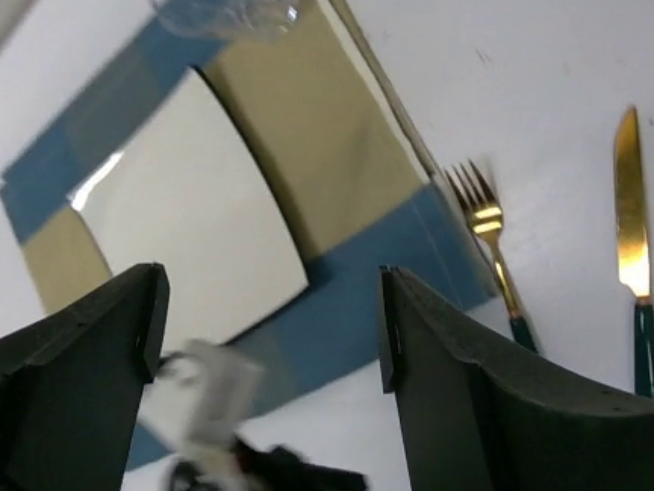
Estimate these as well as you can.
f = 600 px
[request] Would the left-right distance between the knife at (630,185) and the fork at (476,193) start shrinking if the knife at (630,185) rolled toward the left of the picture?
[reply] yes
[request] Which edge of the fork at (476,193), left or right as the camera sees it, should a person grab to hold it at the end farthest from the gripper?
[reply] right
